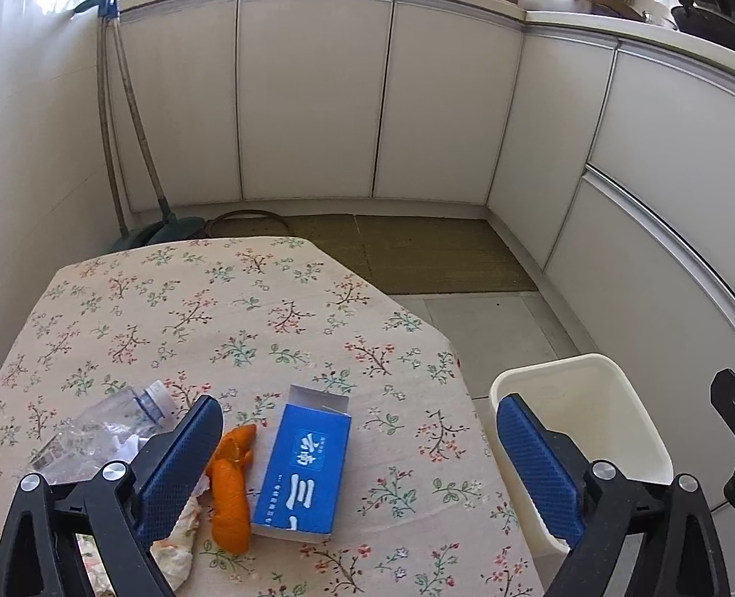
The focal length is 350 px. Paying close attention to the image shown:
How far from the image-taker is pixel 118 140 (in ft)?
2.500

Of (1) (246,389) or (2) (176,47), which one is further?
(2) (176,47)

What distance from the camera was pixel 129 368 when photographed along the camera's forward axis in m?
0.317

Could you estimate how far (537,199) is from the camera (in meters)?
0.855

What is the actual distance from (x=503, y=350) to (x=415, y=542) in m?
0.604

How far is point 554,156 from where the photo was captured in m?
0.755

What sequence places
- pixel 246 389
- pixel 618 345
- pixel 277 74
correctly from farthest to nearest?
pixel 277 74, pixel 618 345, pixel 246 389

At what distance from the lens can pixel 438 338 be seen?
1.349 ft

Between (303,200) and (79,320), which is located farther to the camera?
(303,200)

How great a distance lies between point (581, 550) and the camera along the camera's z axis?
0.139 ft

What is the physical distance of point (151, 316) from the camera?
36.8 centimetres

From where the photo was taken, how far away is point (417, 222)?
45.20 inches

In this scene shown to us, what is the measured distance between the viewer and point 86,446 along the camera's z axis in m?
0.237

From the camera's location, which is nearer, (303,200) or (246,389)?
(246,389)

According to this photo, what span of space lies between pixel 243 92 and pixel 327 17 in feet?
1.011

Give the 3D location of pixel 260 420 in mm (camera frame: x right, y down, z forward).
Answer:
(-100, 115, 302)

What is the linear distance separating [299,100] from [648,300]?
0.963 m

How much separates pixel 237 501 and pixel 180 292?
0.954 ft

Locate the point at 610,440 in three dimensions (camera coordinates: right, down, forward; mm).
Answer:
(350, 201, 374)

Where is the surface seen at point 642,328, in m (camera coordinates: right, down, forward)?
(0.544, 0.055, 0.524)

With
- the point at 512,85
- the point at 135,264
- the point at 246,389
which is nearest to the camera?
the point at 246,389

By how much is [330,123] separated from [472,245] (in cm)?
58.2

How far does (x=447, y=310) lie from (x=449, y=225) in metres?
0.432
